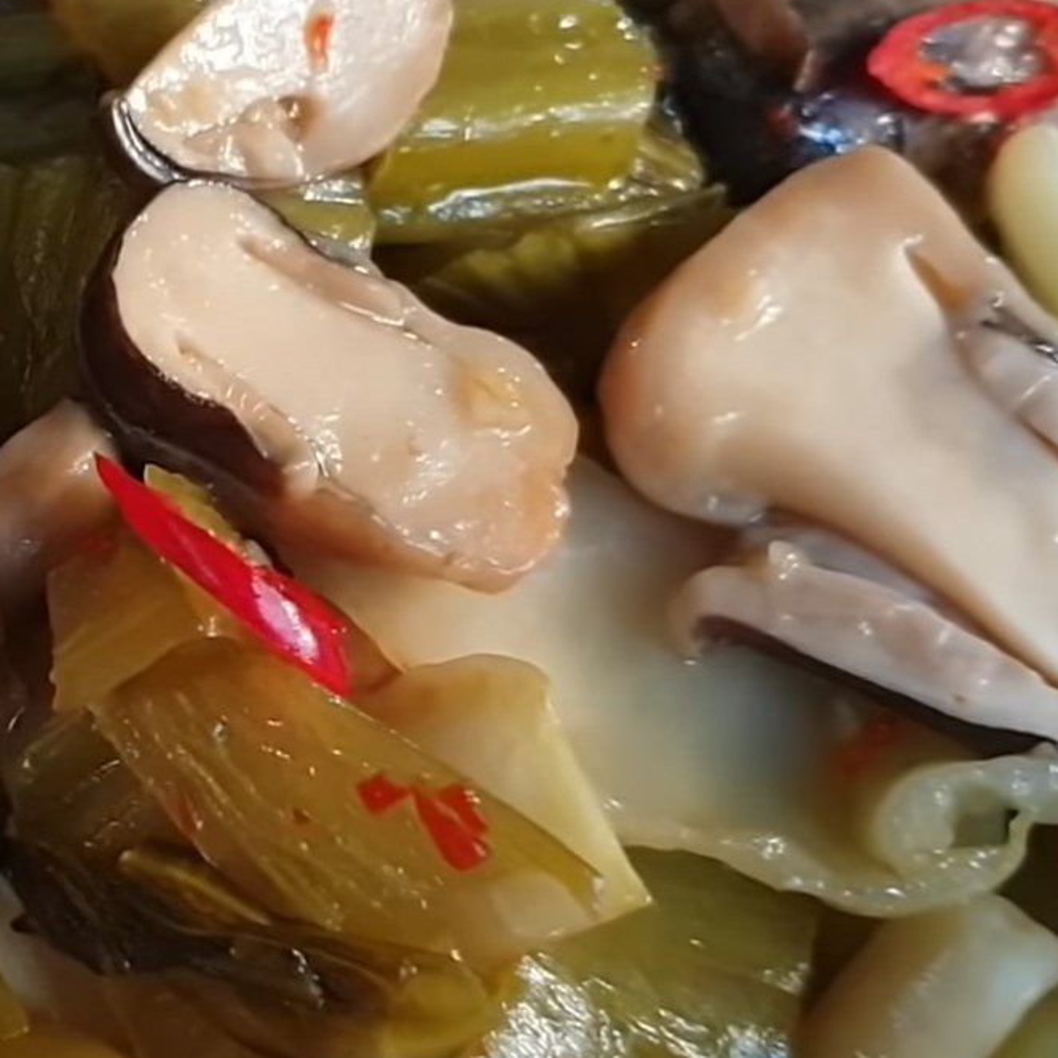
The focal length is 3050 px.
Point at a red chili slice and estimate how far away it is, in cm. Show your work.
Location: (236, 581)
Endpoints: (96, 463), (348, 671)
Span in pixels = sqrt((348 - 96)^2 + (671 - 463)^2) = 327 px
Physical span ≈ 1.9 cm
Depth = focal length * physical span / span in pixels = 3050 * 1.9 / 327 = 17.7 cm
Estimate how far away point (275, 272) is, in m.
0.191
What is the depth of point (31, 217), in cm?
20.0
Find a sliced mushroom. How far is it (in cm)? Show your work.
Location: (326, 394)
Endpoints: (101, 270), (560, 529)
Span in pixels = sqrt((560 - 101)^2 + (529 - 270)^2) = 527 px
Physical span ≈ 3.2 cm
Depth = focal length * physical span / span in pixels = 3050 * 3.2 / 527 = 18.5 cm
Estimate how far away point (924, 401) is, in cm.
19.5
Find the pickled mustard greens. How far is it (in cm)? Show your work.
Location: (339, 811)
Endpoints: (118, 691), (573, 931)
Span in pixels = sqrt((573 - 118)^2 + (931 - 691)^2) = 514 px
Physical span ≈ 2.9 cm
Depth = focal length * physical span / span in pixels = 3050 * 2.9 / 514 = 17.2 cm
